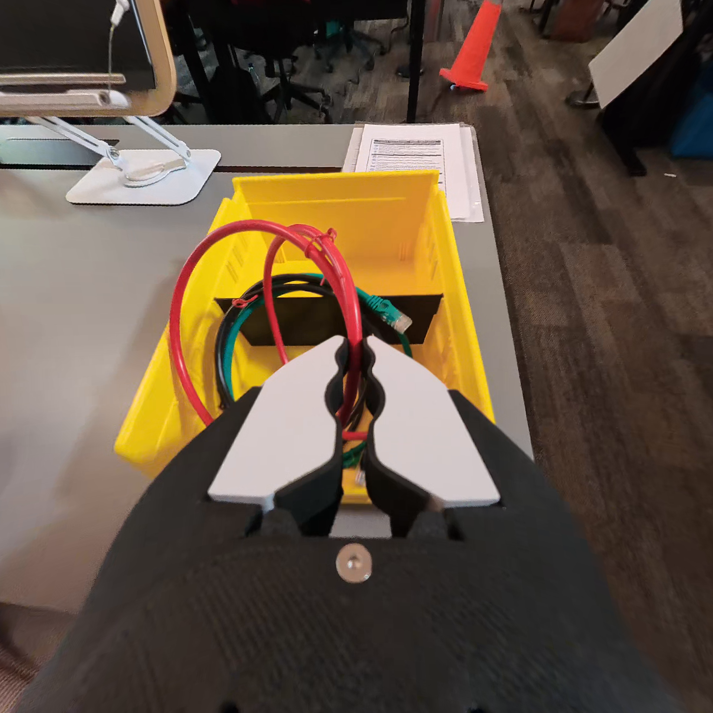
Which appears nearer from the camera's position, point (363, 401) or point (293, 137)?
point (363, 401)

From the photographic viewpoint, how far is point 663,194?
155.3cm

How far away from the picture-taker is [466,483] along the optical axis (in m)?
0.068

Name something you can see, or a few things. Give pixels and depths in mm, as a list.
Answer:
- monitor stand [142, 177]: 496 mm
- printed sheet [409, 154]: 512 mm
- black divider [308, 320]: 281 mm
- yellow bin [335, 189]: 312 mm

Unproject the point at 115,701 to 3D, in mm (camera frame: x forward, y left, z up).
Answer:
(37, 30, -43)

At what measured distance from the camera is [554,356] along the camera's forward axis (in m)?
1.110

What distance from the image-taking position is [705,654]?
69.6cm

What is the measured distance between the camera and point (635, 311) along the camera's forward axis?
1.191 metres

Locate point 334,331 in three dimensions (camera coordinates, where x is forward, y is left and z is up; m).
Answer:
(0.295, 0.022, 0.025)

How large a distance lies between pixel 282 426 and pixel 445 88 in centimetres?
323.9

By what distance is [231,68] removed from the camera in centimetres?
165.6

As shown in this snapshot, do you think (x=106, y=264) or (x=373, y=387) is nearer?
(x=373, y=387)

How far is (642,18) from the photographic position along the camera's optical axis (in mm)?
1557

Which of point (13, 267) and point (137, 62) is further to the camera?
point (13, 267)

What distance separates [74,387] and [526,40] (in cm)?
440.0

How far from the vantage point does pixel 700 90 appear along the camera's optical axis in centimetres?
154.8

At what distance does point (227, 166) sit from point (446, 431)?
62.1 centimetres

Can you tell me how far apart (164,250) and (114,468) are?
29.5 centimetres
